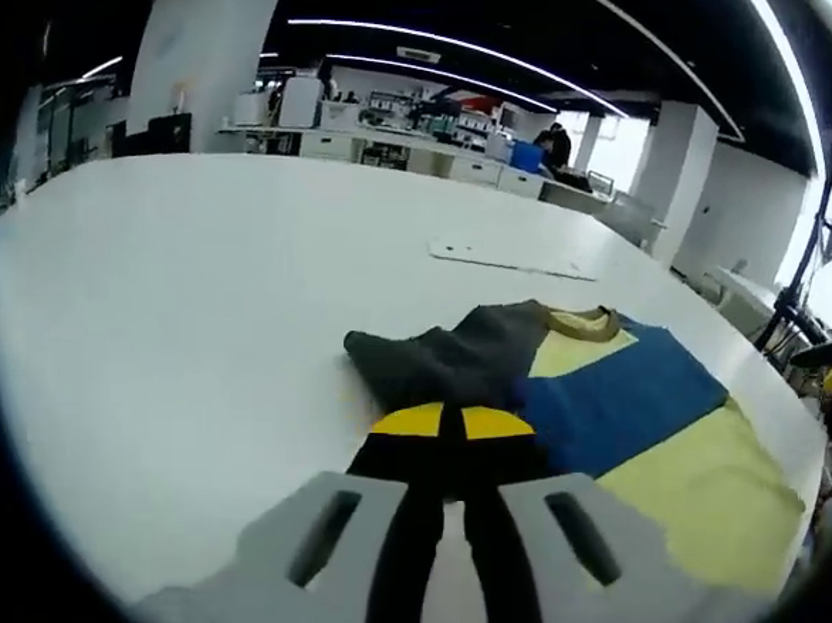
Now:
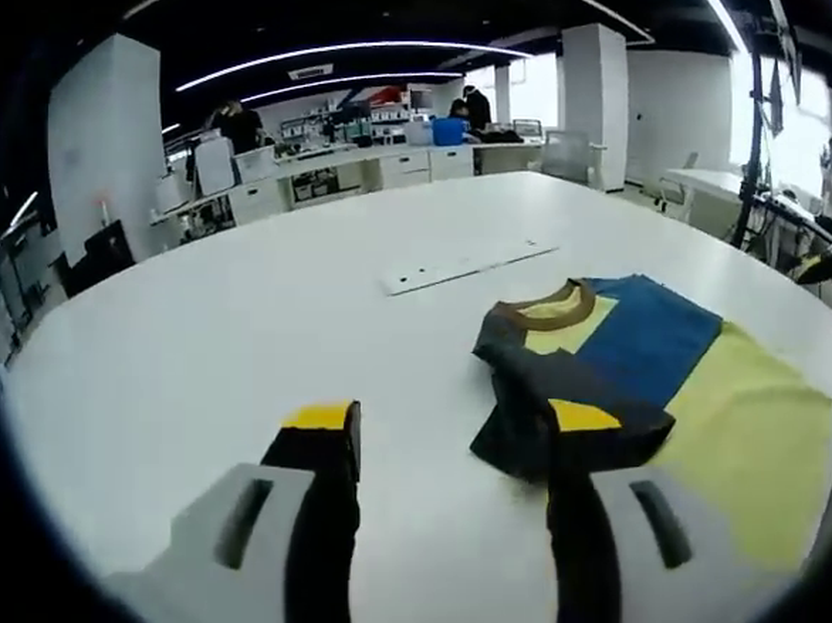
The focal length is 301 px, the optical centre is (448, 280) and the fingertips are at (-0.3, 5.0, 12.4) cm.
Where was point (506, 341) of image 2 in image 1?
[528, 332]
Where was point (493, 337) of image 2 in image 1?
[518, 319]
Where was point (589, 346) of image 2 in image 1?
[598, 366]
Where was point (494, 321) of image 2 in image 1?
[523, 312]
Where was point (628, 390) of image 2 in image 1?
[624, 415]
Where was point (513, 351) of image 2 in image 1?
[530, 342]
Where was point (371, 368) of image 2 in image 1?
[393, 303]
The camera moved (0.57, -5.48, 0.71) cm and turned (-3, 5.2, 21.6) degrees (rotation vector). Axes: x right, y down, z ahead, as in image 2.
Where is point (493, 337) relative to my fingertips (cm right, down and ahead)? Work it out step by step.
Match in image 1: (518, 319)
Lens distortion: small
Without the rotation = (518, 319) rotated by (3, -5.2, -21.6) degrees = (496, 280)
Disparity in y = 280 - 337 = -57 px
Pixels from centre = 280 - 280 = 0 px
Depth = (focal length * move down - pixels from centre * move ahead) / disparity = (301 * (-5.48) - 0 * 0.71) / (-57) = (-1649.48 - 0) / (-57) = -1649.48 / (-57) = 28.9 cm
Right of the camera = (x - centre x) * depth / focal length = (493 - 448) * 28.9 / 301 = 4.3 cm
Down from the camera = (y - centre y) * depth / focal length = (337 - 280) * 28.9 / 301 = 5.5 cm
From the fingertips = (right, down, depth) - fingertips = (4.3, 5.5, 28.9) - (-0.3, 5.0, 12.4) = (4.6, 0.5, 16.5) cm
Would closing now pinch that exact spot? no
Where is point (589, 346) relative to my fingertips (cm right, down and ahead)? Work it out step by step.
Match in image 1: (598, 366)
Lens distortion: too large to triangulate
Depth by eye ≈ 27.0 cm
Right of the camera ≈ 14.1 cm
Down from the camera ≈ 6.7 cm
From the fingertips = (right, down, depth) - fingertips = (14.1, 6.7, 27.0) - (-0.3, 5.0, 12.4) = (14.4, 1.7, 14.6) cm
Would closing now pinch that exact spot? no
